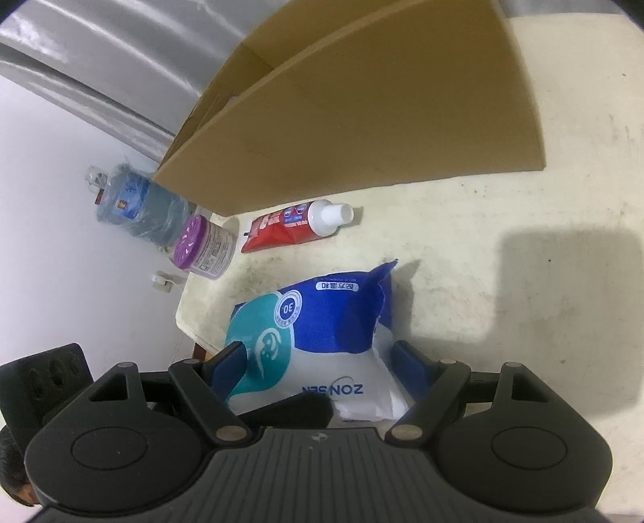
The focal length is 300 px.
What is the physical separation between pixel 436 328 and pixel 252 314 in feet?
0.328

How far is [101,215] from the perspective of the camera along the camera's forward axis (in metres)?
0.940

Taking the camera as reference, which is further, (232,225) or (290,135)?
(232,225)

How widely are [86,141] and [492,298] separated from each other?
4.812 feet

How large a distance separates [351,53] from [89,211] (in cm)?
135.1

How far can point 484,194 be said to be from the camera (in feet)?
0.526

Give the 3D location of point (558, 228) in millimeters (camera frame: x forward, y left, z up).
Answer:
(123, -122, 27)

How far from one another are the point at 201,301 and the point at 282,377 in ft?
0.876

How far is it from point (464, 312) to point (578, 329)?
63 millimetres

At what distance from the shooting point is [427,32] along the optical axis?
83 millimetres

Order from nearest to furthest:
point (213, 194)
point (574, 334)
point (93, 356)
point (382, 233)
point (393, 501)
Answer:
point (393, 501), point (574, 334), point (382, 233), point (213, 194), point (93, 356)

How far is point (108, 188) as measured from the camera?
906mm

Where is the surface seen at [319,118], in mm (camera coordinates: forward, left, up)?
(156, 4, 92)

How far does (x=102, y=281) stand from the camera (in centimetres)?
107.1

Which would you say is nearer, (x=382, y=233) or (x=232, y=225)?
(x=382, y=233)

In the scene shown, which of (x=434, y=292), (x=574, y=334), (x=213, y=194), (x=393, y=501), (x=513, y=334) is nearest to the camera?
(x=393, y=501)

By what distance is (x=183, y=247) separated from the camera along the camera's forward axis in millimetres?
323

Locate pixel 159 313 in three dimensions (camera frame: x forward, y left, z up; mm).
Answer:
(1300, 805, -166)

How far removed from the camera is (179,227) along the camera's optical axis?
1150mm

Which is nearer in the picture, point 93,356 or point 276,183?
point 276,183

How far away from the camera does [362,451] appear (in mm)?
53

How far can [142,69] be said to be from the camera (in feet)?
1.537

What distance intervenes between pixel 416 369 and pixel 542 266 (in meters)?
0.088
